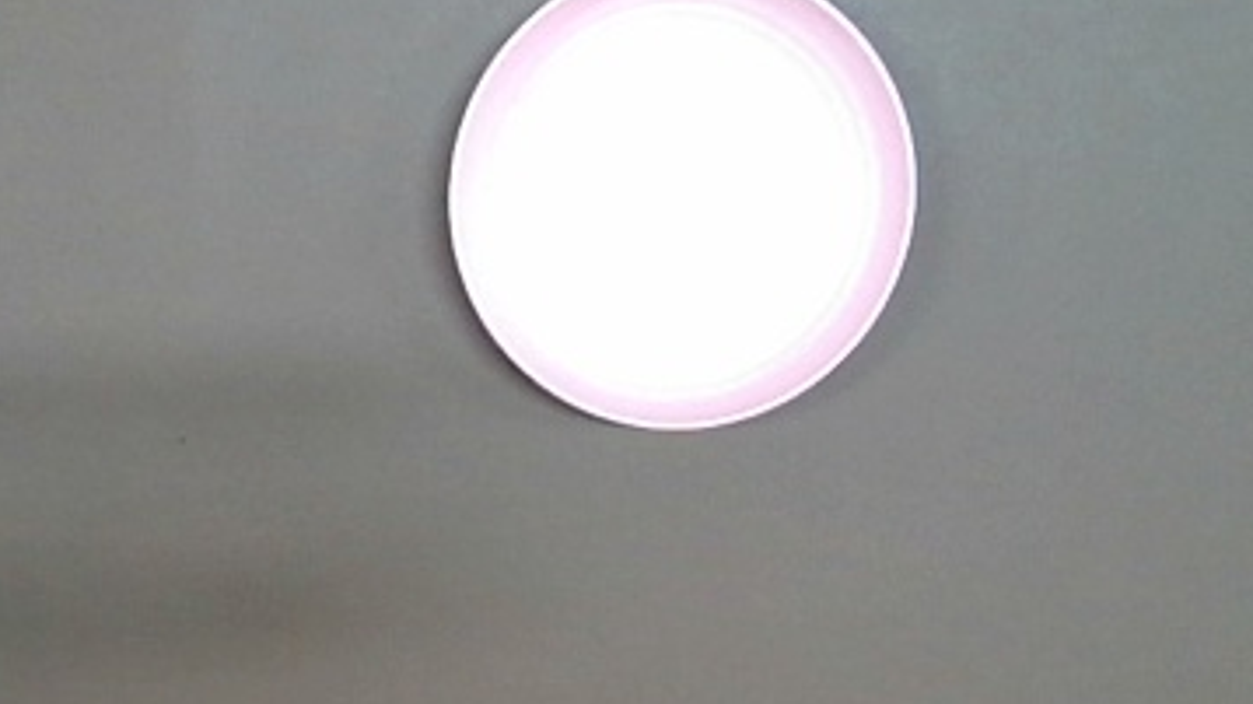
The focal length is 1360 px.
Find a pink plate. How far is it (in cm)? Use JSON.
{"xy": [684, 152], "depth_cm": 58.3}
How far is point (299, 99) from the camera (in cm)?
58.8
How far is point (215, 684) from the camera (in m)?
0.643
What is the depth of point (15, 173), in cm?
59.6
